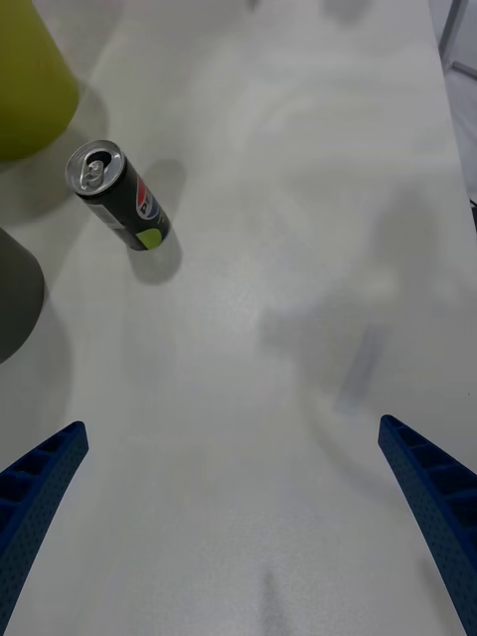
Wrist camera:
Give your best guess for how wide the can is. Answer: 5.0 centimetres
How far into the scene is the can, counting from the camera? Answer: 31.2 centimetres
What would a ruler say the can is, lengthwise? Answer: 11.1 centimetres
